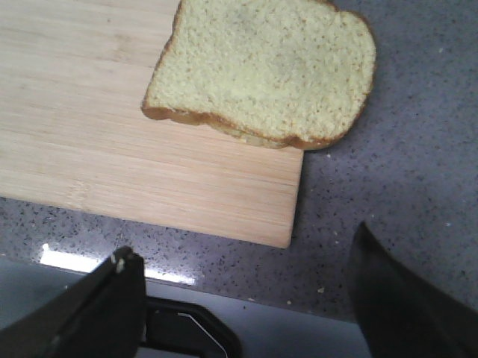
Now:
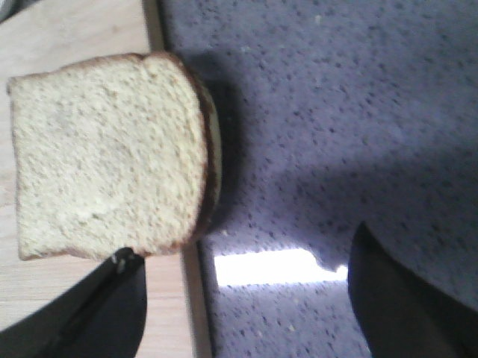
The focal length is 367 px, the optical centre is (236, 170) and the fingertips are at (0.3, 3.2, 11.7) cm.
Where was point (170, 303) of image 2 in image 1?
[280, 188]
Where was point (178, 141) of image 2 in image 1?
[350, 72]
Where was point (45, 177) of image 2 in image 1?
[206, 52]
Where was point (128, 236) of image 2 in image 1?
[282, 121]
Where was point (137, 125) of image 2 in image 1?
[319, 49]
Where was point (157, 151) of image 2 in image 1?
[331, 72]
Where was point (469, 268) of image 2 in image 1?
out of view
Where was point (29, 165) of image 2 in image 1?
[188, 36]
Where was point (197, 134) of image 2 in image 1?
[369, 74]
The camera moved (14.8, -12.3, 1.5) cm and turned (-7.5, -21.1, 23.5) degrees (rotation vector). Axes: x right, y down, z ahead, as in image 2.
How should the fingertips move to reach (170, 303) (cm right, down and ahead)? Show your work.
Match in image 1: (280, 188)
Lens distortion: small
Corrected for the turn = (280, 188) rotated by (7.5, 21.1, -23.5) degrees = (421, 88)
Disparity in x = 421 - 170 = 251 px
Pixels from centre = 421 - 236 = 185 px
Depth = (focal length * move right - pixels from centre * move ahead) / disparity = (367 * 14.8 - 185 * 1.5) / 251 = (5431.6 - 277.5) / 251 = 5154.1 / 251 = 20.5 cm
Right of the camera = (x - centre x) * depth / focal length = (170 - 236) * 20.5 / 367 = -3.7 cm
Down from the camera = (y - centre y) * depth / focal length = (303 - 170) * 20.5 / 367 = 7.4 cm
Offset = (right, down, depth) - fingertips = (-3.7, 7.4, 20.5) - (0.3, 3.2, 11.7) = (-4.0, 4.2, 8.8) cm
Between the fingers? no
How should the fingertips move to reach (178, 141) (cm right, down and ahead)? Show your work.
Match in image 1: (350, 72)
Lens distortion: small
Corrected for the turn = (350, 72) rotated by (7.5, 21.1, -23.5) degrees = (456, -85)
Disparity in x = 456 - 178 = 278 px
Pixels from centre = 456 - 236 = 220 px
Depth = (focal length * move right - pixels from centre * move ahead) / disparity = (367 * 14.8 - 220 * 1.5) / 278 = (5431.6 - 330) / 278 = 5101.6 / 278 = 18.4 cm
Right of the camera = (x - centre x) * depth / focal length = (178 - 236) * 18.4 / 367 = -2.9 cm
Down from the camera = (y - centre y) * depth / focal length = (141 - 170) * 18.4 / 367 = -1.5 cm
Offset = (right, down, depth) - fingertips = (-2.9, -1.5, 18.4) - (0.3, 3.2, 11.7) = (-3.2, -4.7, 6.7) cm
Between the fingers? no
